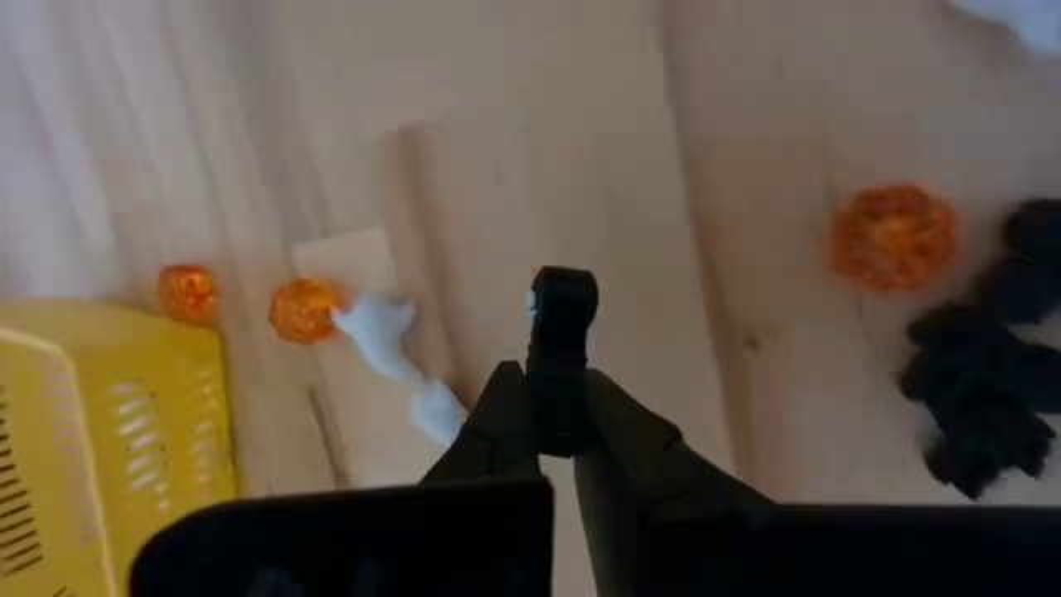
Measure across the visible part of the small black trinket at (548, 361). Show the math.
True size ≈ 1.1 cm
Edge pixels: (528, 361), (586, 361)
Apparent size = 586 - 528 = 58 px
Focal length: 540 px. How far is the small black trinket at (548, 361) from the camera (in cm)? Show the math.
Distance = focal length * true size / apparent size = 540 * 1.1 / 58 = 10.2 cm
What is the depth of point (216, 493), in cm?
21.4
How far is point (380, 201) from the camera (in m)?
0.166
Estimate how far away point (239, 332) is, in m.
0.205
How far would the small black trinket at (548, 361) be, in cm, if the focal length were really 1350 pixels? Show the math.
Distance = focal length * true size / apparent size = 1350 * 1.1 / 58 = 25.6 cm
